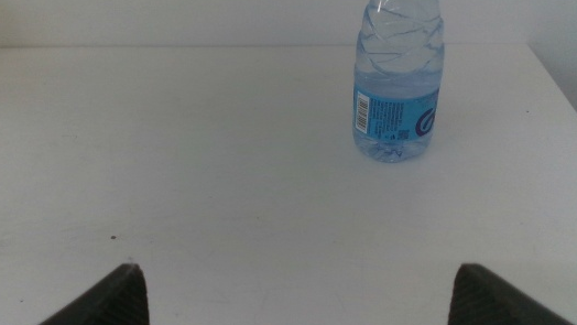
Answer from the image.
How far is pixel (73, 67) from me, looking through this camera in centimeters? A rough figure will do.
58
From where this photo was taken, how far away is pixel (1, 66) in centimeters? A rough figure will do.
59
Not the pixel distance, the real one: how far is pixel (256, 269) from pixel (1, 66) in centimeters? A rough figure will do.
46
